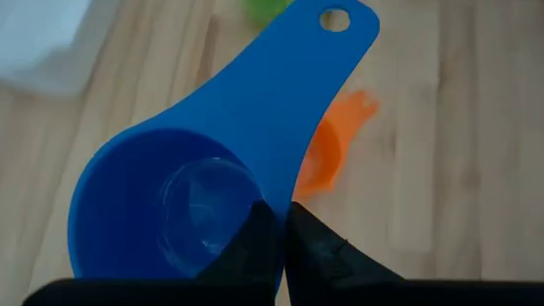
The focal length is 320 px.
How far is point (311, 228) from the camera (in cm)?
8.4
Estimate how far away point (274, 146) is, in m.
0.106
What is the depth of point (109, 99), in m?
0.359
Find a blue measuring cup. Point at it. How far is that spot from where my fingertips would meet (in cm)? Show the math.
Where the fingertips would meet: pixel (284, 220), depth ≈ 11.0 cm
Blue measuring cup: pixel (176, 177), depth ≈ 14.4 cm
Forward = object depth − fingertip depth = 14.4 − 11.0 = 3.4 cm
Right of the fingertips ≈ -4.5 cm
Down from the fingertips ≈ -1.3 cm
Total distance = √(forward² + right² + down²) = √(3.4² + (-4.5)² + (-1.3)²) = 5.8 cm
